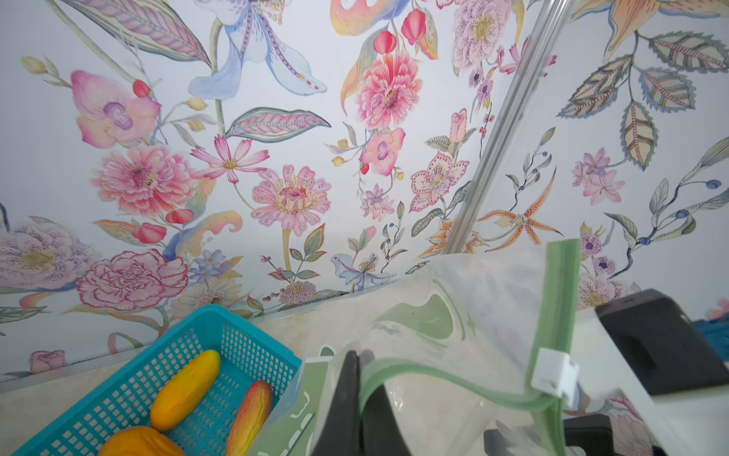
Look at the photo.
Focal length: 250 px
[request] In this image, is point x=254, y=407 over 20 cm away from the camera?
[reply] Yes.
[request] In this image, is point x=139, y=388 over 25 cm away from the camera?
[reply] Yes.
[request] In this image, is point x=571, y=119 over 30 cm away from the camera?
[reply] Yes.
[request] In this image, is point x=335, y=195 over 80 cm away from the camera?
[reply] No.
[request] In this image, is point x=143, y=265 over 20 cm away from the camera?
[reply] Yes.
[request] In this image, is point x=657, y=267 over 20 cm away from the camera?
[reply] Yes.
